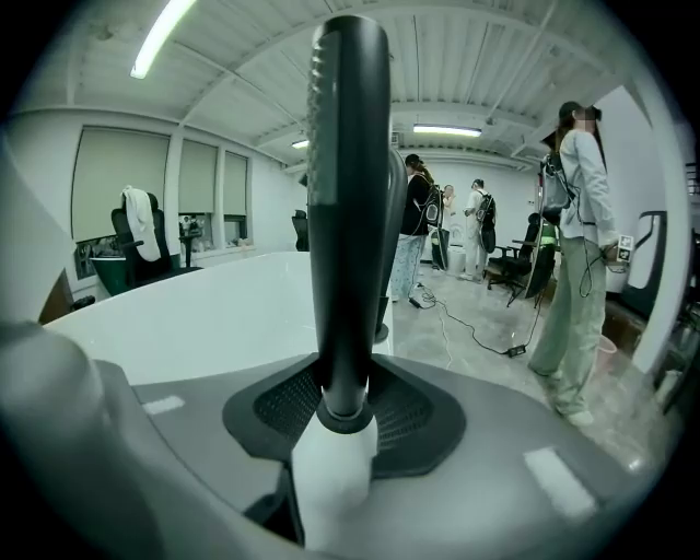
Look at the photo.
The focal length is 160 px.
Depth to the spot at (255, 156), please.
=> 10.2 feet.
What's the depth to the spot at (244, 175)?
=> 10.2 feet.
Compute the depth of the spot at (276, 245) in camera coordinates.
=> 13.7 feet.
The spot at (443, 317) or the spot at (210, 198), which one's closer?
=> The spot at (443, 317).
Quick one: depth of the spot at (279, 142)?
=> 9.8 feet.
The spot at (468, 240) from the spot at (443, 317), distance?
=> 6.1 feet.
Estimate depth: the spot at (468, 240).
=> 7.8 feet.
